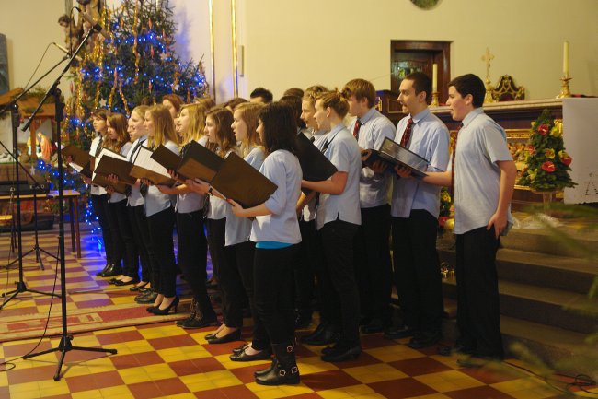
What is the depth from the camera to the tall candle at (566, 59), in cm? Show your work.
Opposite edges: (565, 41), (565, 77)
Physical span across the view ≈ 35.3 cm
Span in pixels = 77 − 41 = 36 px
Focal length ≈ 720 px
Distance from the camera = focal length × physical span / span in pixels = 720 × 35.3 / 36 = 706.0 cm
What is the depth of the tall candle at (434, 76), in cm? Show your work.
Opposite edges: (435, 63), (434, 93)
Physical span across the view ≈ 33.7 cm
Span in pixels = √((435 − 434)² + (93 − 63)²) = 30 px
Distance from the camera = focal length × physical span / span in pixels = 720 × 33.7 / 30 = 808.8 cm
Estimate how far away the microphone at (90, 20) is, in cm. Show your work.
Opposite edges: (79, 8), (79, 37)
Physical span across the view ≈ 17.4 cm
Span in pixels = 37 − 8 = 29 px
Distance from the camera = focal length × physical span / span in pixels = 720 × 17.4 / 29 = 432.0 cm
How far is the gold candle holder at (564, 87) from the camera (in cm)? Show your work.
Opposite edges: (566, 76), (564, 98)
Physical span across the view ≈ 20.7 cm
Span in pixels = √((566 − 564)² + (98 − 76)²) = 22 px
Distance from the camera = focal length × physical span / span in pixels = 720 × 20.7 / 22 = 677.5 cm
